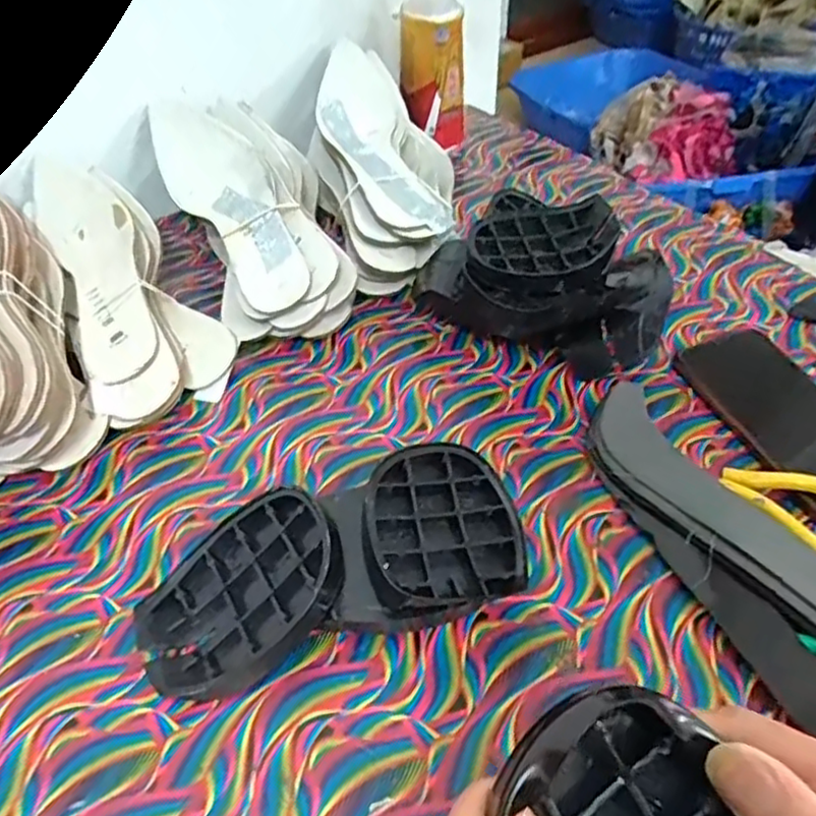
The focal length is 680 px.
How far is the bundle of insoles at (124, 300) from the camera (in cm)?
53.7
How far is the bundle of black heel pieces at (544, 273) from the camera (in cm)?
53.7
